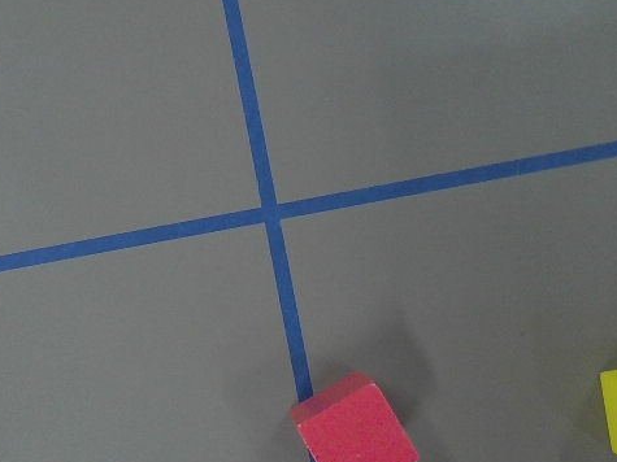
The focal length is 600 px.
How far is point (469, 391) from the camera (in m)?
0.383
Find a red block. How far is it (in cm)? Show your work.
Location: (355, 437)
Edge pixels: (315, 458), (392, 413)
Apparent span = √((392 − 315)² + (458 − 413)²) = 89 px
Real span ≈ 5.0 cm
Distance = focal length × real span / apparent span = 600 × 5.0 / 89 = 33.7 cm
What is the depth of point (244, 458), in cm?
38.3
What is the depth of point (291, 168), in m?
0.389
